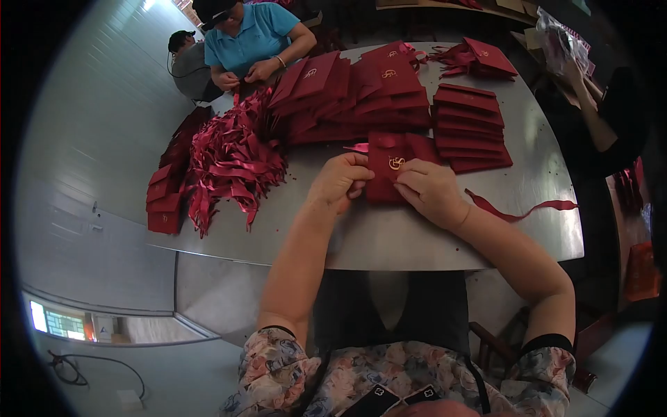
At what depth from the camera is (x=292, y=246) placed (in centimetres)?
32.4

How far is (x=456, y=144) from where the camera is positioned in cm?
34.5

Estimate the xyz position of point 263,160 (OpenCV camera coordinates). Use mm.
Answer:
(-183, -140, 462)

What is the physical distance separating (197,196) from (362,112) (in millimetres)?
511

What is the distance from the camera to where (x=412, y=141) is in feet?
1.203

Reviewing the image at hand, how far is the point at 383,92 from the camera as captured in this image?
33.8cm

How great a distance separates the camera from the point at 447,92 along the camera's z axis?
1.197 ft

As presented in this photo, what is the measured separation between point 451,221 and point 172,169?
2.828 feet

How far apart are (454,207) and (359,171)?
157 mm

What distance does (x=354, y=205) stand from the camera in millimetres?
419

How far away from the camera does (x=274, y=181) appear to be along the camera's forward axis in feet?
1.546

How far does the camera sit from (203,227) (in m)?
0.509

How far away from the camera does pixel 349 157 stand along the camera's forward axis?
364mm

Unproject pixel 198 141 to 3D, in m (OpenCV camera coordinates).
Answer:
(-0.452, -0.250, 0.532)

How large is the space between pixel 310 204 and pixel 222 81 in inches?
28.78

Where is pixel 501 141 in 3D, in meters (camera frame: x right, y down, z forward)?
(0.313, -0.155, 0.310)

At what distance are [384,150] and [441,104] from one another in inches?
6.73
